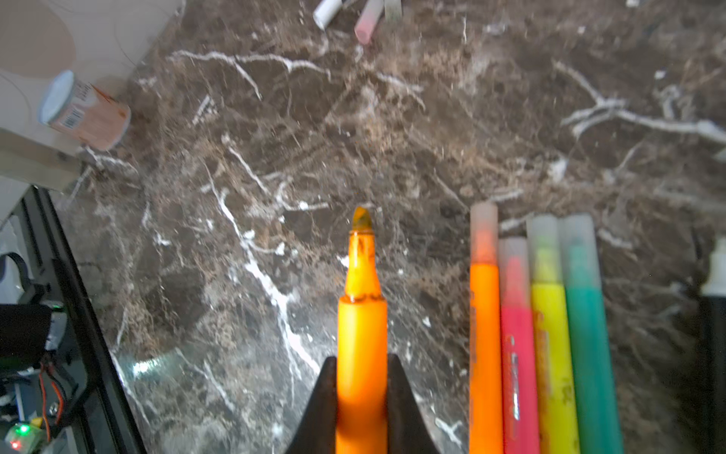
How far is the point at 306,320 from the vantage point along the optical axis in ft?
0.622

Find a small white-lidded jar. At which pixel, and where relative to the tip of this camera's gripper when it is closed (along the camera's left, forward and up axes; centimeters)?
(84, 114), offset (36.0, 23.3, 18.5)

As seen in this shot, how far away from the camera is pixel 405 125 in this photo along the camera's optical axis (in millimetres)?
204

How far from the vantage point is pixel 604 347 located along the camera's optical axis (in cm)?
12.0

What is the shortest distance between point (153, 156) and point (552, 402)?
1.438ft

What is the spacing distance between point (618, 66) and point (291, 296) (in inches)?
10.46

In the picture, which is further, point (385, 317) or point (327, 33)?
point (327, 33)

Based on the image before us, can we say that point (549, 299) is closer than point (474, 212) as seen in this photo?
Yes

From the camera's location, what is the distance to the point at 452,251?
167 mm

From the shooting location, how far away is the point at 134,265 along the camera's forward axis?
0.278m

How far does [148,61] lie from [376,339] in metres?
0.547

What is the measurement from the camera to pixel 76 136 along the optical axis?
0.343 m

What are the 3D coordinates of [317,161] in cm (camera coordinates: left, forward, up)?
(3.9, 22.6, 5.3)

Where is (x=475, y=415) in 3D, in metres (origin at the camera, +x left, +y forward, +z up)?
(-0.059, 0.131, -0.092)

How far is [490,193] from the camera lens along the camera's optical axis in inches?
6.61

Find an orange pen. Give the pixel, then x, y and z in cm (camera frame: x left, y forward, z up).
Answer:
[362, 299], at (0.0, 7.4, -2.0)

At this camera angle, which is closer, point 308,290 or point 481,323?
point 481,323

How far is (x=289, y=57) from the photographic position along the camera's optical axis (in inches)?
10.95

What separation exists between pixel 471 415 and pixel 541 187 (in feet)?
0.426
